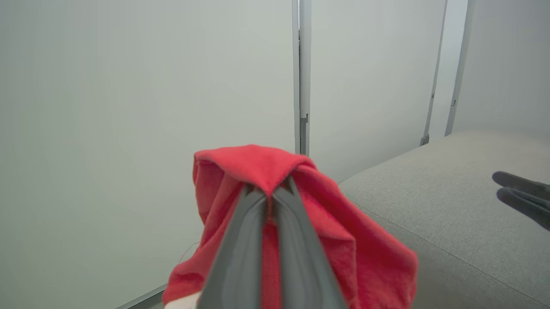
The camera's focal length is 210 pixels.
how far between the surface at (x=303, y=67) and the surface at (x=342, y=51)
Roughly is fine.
200 mm.

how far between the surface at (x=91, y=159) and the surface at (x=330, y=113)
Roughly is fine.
779 mm.

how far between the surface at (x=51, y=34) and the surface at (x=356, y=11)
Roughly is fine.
907 mm.

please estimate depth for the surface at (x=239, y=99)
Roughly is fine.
630 mm.

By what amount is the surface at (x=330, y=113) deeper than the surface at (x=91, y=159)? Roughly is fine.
409 mm.

